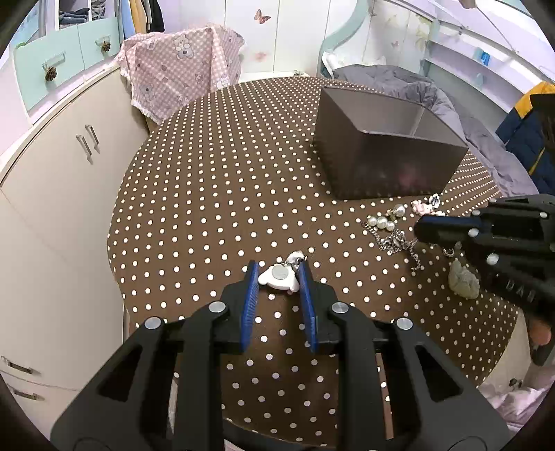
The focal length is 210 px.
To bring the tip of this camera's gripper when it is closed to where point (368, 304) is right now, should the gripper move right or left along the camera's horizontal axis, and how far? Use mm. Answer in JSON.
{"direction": "right", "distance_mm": 60}

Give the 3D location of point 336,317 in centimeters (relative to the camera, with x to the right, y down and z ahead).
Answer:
(2.2, 3.9, 7.2)

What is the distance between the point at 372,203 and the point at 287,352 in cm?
14.0

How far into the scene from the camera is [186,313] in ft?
0.374

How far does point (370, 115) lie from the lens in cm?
21.0

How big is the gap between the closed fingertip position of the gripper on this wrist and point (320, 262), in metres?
0.031

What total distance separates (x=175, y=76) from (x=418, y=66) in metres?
2.186

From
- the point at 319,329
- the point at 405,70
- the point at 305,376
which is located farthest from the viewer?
the point at 405,70

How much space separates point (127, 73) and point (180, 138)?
886 millimetres

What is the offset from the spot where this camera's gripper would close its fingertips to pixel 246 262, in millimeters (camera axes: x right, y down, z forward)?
(-21, -3, 9)

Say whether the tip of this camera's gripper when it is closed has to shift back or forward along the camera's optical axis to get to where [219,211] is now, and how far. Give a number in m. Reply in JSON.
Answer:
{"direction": "forward", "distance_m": 0.034}

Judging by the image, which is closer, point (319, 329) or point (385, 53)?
point (319, 329)

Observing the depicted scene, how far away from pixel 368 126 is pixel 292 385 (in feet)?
0.851

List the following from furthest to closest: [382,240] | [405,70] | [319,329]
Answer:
[405,70]
[382,240]
[319,329]

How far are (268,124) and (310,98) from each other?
12.6 cm

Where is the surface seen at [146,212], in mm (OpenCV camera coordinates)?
(-113, -3, 160)

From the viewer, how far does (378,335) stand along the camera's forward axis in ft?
0.213

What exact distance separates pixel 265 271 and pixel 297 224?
4.5 cm

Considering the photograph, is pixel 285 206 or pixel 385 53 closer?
pixel 285 206

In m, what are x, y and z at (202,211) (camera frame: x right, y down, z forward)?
(-0.061, -0.003, 0.164)

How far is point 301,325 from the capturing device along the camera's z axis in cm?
11.6

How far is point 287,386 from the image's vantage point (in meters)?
0.091

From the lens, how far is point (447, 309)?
116 mm

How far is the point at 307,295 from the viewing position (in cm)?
8.8

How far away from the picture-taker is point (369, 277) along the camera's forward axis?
13.6 centimetres

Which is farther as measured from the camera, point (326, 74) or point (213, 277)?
point (326, 74)

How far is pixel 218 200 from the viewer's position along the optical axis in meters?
0.171
